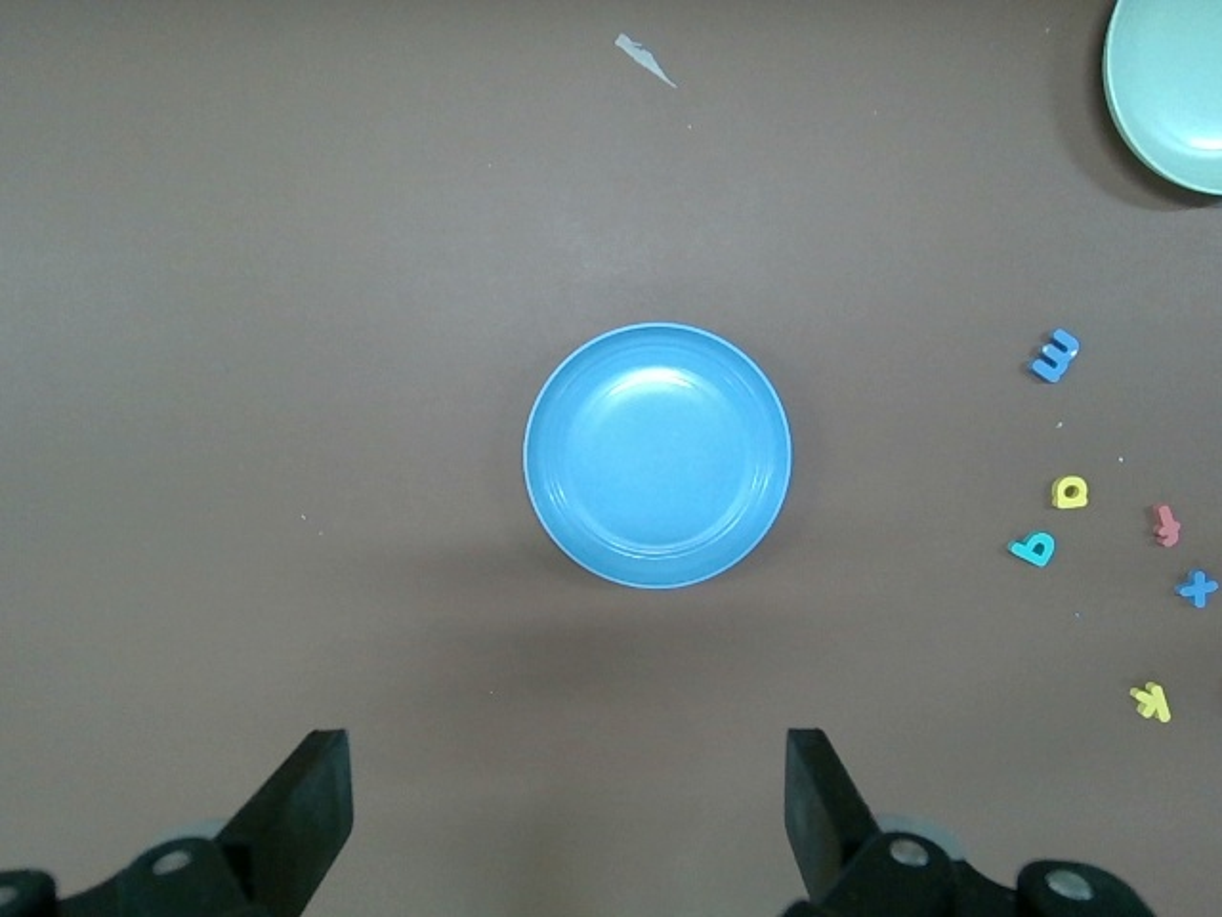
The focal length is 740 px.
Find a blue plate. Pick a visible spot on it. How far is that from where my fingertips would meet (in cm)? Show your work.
Where the fingertips would meet: at (570, 746), depth: about 16.4 cm
Blue plate: at (655, 453), depth: about 56.5 cm
Ahead = object depth - fingertip depth = 56.5 - 16.4 = 40.1 cm
Right of the fingertips: about 4.0 cm
Down from the fingertips: about -7.2 cm
Distance = sqrt(ahead^2 + right^2 + down^2) = sqrt(40.1^2 + 4.0^2 + (-7.2)^2) = 40.9 cm
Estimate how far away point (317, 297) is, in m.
0.56
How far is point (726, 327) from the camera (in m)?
0.56
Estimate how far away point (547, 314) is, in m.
0.56
